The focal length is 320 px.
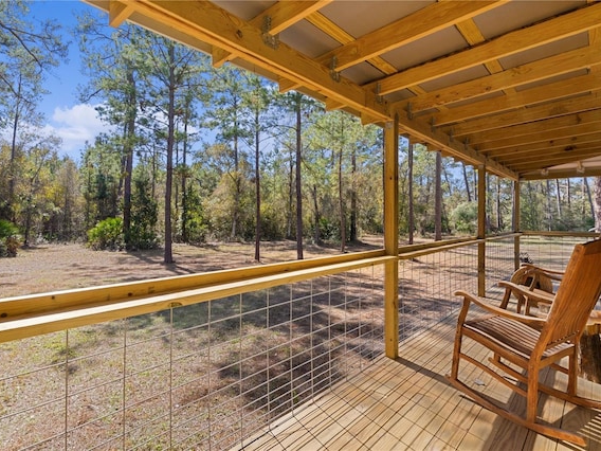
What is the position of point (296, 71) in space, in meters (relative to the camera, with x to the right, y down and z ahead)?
(-0.02, -0.87, 1.82)

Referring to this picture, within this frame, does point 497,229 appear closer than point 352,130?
No

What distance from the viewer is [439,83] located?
2450 millimetres

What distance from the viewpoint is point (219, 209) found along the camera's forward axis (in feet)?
51.4

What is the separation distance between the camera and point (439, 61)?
79.2 inches

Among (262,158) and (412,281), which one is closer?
(412,281)

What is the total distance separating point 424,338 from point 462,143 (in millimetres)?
2372

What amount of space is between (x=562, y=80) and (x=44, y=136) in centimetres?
1892

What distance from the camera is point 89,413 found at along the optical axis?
11.1 feet

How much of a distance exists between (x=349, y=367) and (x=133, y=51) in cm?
1062

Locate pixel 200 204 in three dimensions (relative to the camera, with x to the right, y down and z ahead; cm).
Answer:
(-488, -101, 1579)

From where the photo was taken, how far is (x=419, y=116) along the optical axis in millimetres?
3031

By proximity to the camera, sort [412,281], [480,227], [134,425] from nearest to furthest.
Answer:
[134,425] < [480,227] < [412,281]

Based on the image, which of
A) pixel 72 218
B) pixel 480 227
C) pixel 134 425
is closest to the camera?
pixel 134 425

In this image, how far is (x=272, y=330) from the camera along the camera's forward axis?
18.4 ft

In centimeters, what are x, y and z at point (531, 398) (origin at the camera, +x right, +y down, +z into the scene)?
(128, 95, 175)

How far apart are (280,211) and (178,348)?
491 inches

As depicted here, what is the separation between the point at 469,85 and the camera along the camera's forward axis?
7.82ft

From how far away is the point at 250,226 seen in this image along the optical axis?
16281 mm

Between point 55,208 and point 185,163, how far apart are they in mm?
6133

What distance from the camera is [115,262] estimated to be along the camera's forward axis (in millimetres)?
11002

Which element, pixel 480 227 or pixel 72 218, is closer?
pixel 480 227

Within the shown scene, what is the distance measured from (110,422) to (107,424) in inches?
1.4
